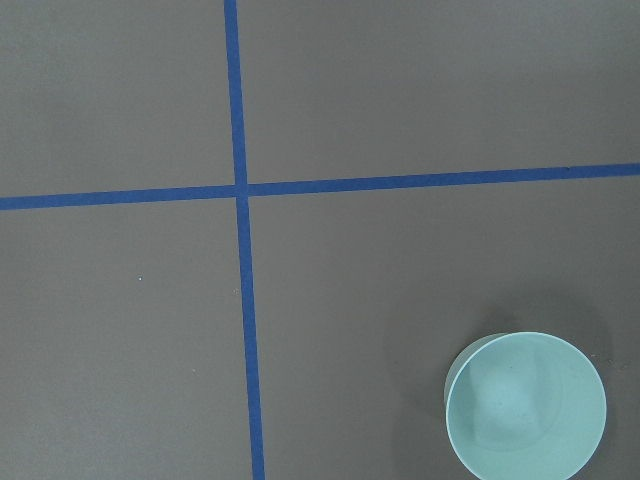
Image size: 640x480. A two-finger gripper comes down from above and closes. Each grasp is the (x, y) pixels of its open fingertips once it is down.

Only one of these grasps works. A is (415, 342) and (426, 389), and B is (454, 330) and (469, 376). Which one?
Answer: B

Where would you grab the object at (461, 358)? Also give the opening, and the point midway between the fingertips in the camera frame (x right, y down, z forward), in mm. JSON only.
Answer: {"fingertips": [[449, 338], [477, 363]], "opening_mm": 30, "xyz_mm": [114, 86, 368]}

